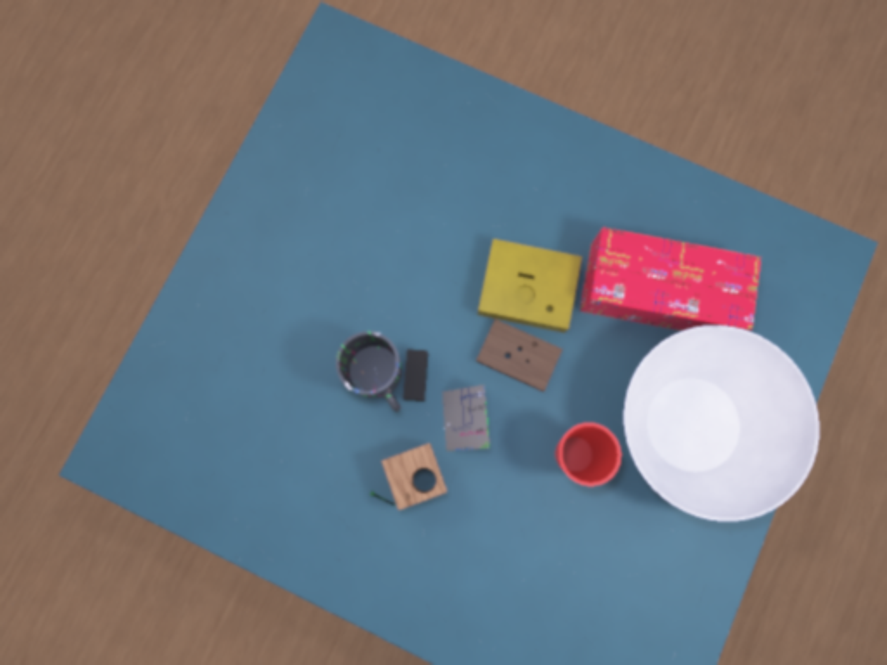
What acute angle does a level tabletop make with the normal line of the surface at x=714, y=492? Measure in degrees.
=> 31
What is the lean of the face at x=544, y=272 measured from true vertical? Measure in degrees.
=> 90
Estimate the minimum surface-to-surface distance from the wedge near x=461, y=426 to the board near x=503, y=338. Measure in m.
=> 0.029
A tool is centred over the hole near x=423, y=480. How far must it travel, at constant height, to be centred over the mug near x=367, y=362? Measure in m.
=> 0.154
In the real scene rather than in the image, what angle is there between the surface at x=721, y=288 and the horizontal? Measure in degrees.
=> 0
